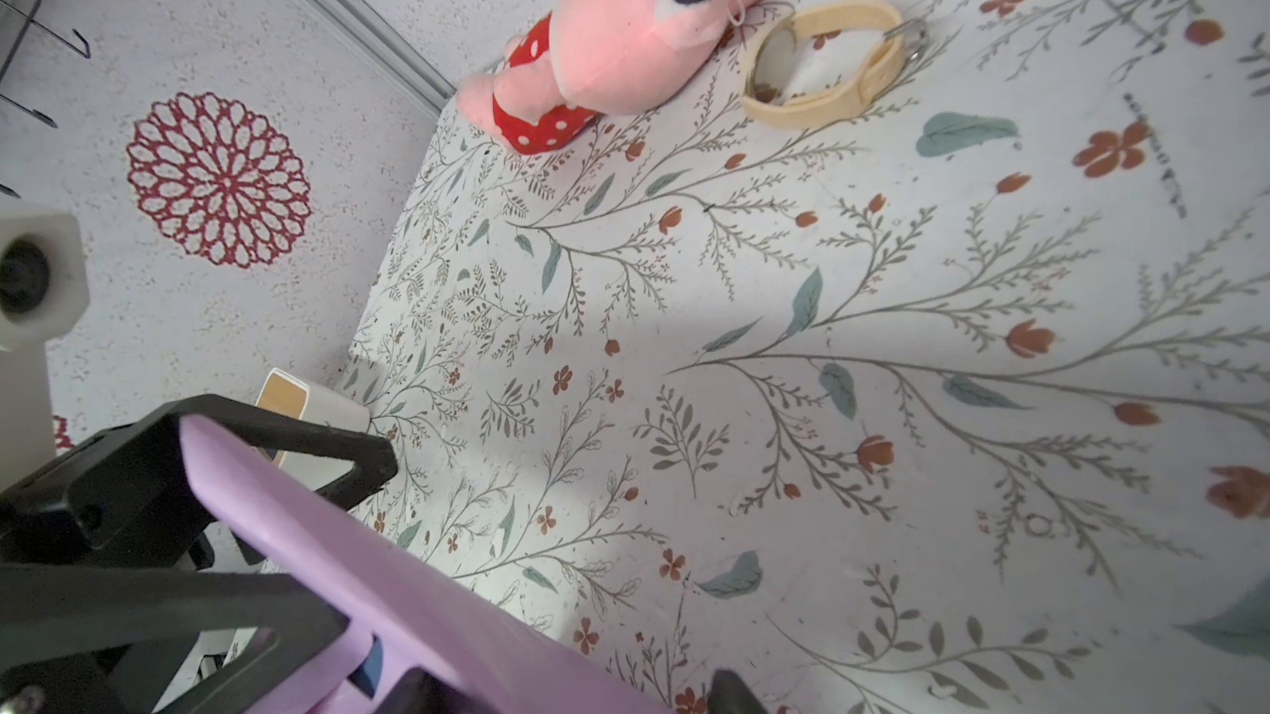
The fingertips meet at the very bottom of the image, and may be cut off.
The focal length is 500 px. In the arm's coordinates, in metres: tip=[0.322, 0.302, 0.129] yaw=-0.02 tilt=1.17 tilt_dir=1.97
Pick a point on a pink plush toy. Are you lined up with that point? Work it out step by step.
Pink plush toy: at (630, 31)
Spot straight below the gripper: (568, 697)
Error right in the image ≈ 0.006 m
Error up in the image ≈ 0.287 m
Image right, in the arm's axes = (cos(yaw), sin(yaw)) = (cos(-0.02), sin(-0.02)) = (1.000, -0.020)
Image up, in the arm's axes = (-sin(yaw), cos(yaw)) = (0.020, 1.000)
Move = error right · image right + error up · image up = 0.006 · (1.000, -0.020) + 0.287 · (0.020, 1.000) = (0.012, 0.287) m
Goal = tip + move = (0.322, 0.302) + (0.012, 0.287) = (0.334, 0.589) m
Length of the move = √(0.012² + 0.287²) = 0.287 m
Lined up (within 0.02 m)? 0.287 ≥ 0.02, so no
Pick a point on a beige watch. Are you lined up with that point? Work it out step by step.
Beige watch: at (800, 112)
Spot straight below the gripper: (568, 697)
Error right in the image ≈ 0.059 m
Error up in the image ≈ 0.214 m
Image right, in the arm's axes = (cos(yaw), sin(yaw)) = (cos(-0.02), sin(-0.02)) = (1.000, -0.020)
Image up, in the arm's axes = (-sin(yaw), cos(yaw)) = (0.020, 1.000)
Move = error right · image right + error up · image up = 0.059 · (1.000, -0.020) + 0.214 · (0.020, 1.000) = (0.063, 0.213) m
Goal = tip + move = (0.322, 0.302) + (0.063, 0.213) = (0.385, 0.515) m
Length of the move = √(0.063² + 0.213²) = 0.222 m
Lined up (within 0.02 m)? 0.222 ≥ 0.02, so no
